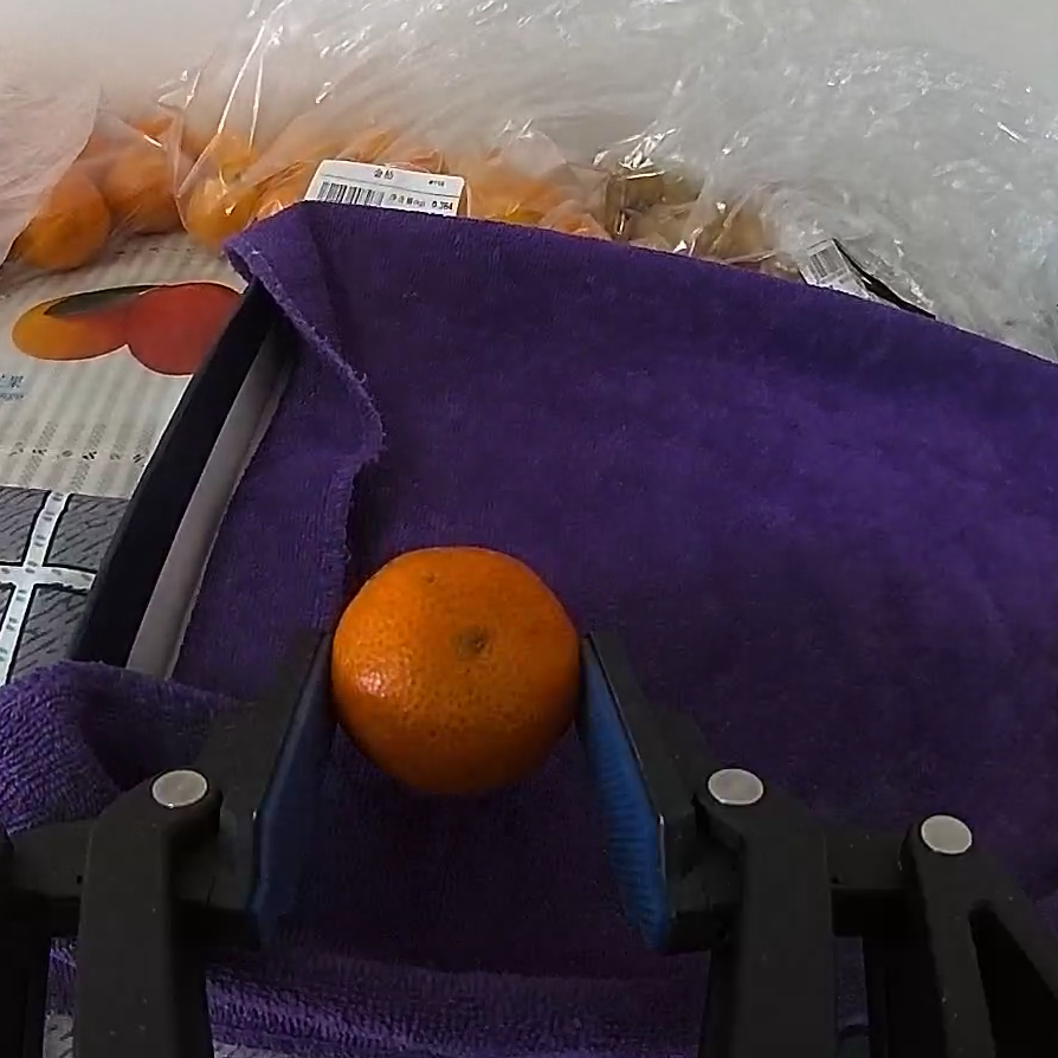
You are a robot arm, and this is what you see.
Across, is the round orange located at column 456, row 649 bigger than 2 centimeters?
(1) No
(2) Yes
(2)
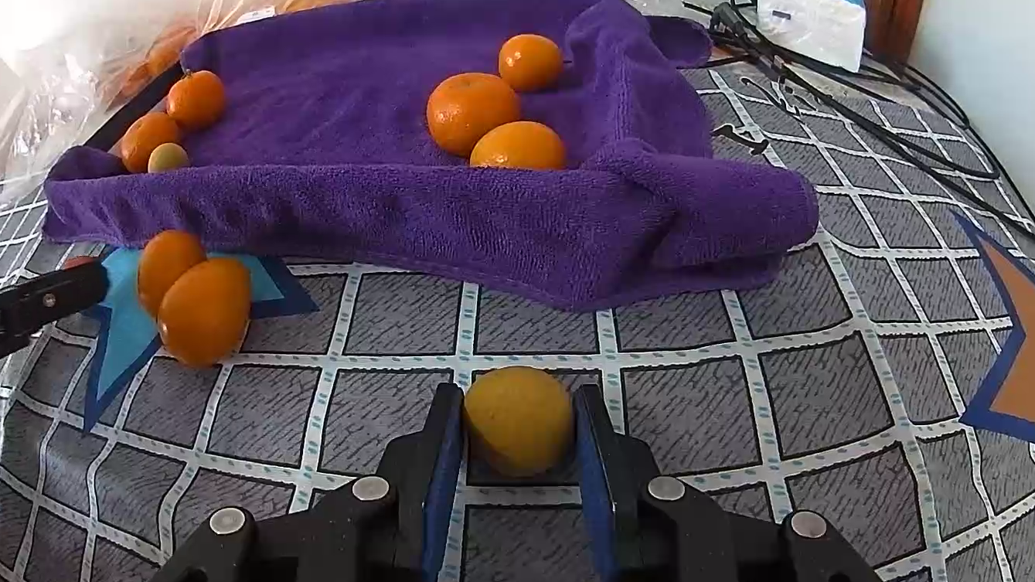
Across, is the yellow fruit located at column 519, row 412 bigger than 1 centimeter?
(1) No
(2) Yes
(2)
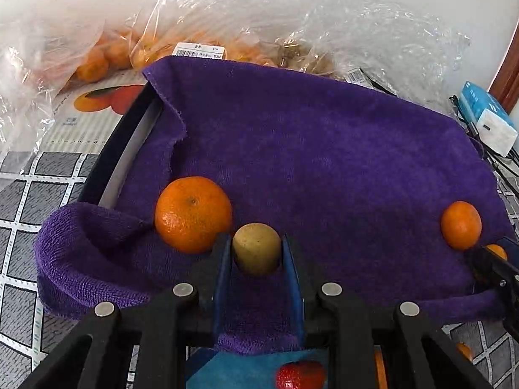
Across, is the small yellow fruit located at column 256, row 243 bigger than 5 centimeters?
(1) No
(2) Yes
(1)
